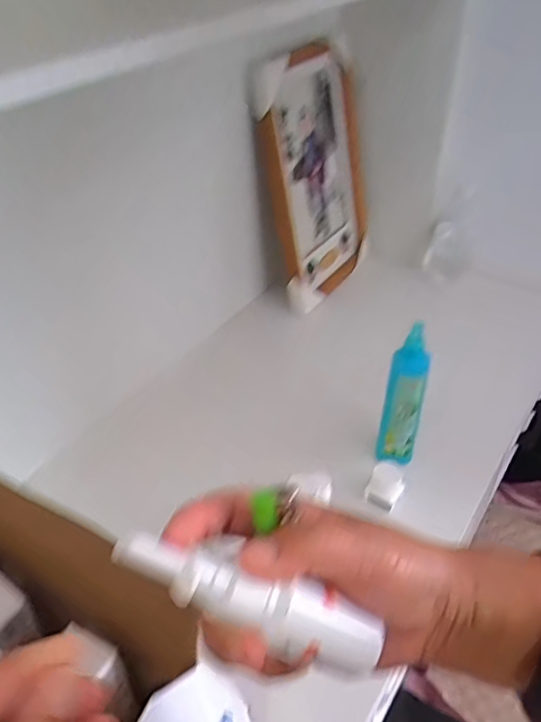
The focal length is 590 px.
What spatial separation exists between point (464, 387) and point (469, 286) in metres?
0.271

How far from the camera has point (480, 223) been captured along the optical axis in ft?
3.432

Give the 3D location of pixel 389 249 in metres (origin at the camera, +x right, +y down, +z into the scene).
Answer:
(0.234, -0.219, 1.168)

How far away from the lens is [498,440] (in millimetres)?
1455

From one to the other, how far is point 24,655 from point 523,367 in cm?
126.8

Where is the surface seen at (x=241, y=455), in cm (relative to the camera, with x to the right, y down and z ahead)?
(-5.1, 16.4, 102.8)

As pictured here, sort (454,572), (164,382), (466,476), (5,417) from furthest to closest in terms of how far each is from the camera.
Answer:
(466,476) → (164,382) → (5,417) → (454,572)

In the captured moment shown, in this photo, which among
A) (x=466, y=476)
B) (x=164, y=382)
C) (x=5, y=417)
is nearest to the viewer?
(x=5, y=417)

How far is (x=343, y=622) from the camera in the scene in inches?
9.51

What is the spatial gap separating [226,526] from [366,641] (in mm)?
76

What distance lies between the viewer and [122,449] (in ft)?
3.242

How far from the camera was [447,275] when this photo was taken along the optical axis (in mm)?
1206

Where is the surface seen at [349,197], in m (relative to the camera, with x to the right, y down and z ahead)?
(0.145, -0.298, 1.088)

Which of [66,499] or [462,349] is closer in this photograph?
[66,499]

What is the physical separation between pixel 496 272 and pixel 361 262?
283 mm

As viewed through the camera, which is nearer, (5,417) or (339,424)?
(5,417)

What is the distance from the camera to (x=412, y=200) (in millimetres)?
1053

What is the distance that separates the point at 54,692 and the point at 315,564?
10.1cm

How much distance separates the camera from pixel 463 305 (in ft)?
3.983

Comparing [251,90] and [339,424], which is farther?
[339,424]

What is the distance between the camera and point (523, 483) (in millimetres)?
1118

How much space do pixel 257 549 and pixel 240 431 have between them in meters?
0.813

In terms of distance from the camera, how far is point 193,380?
1.012 m
